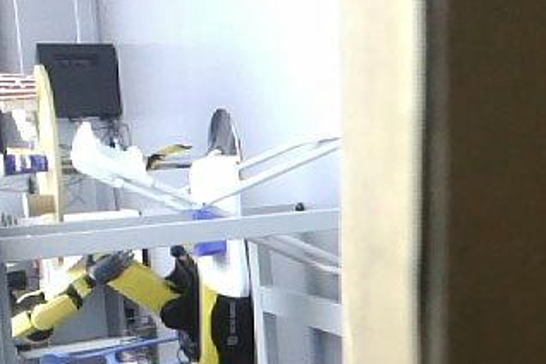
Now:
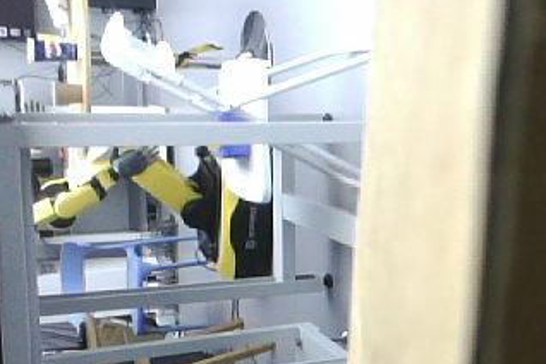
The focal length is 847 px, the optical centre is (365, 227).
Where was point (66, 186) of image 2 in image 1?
[42, 297]
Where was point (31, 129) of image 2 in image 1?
[5, 244]
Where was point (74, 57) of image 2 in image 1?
[44, 168]
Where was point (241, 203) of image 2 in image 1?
[220, 299]
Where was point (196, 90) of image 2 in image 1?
[168, 190]
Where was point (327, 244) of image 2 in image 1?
[309, 334]
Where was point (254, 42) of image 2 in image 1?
[222, 139]
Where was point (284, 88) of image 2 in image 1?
[255, 181]
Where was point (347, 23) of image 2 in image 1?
[312, 114]
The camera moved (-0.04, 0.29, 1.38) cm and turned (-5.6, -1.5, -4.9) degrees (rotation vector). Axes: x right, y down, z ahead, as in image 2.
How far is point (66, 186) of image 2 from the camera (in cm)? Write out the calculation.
Match in image 1: (42, 297)
Lens distortion: small
Corrected for the turn = (42, 297) rotated by (5.6, 1.5, 4.9) degrees = (66, 187)
Disparity in y = 187 - 186 = 1 px, too small to triangulate
Depth by eye ≈ 341.6 cm
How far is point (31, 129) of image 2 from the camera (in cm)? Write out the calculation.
Match in image 1: (5, 244)
Lens distortion: small
Corrected for the turn = (5, 244) rotated by (5.6, 1.5, 4.9) degrees = (33, 132)
Disparity in y = 132 - 129 = 3 px, too small to triangulate
Depth by eye ≈ 160.8 cm
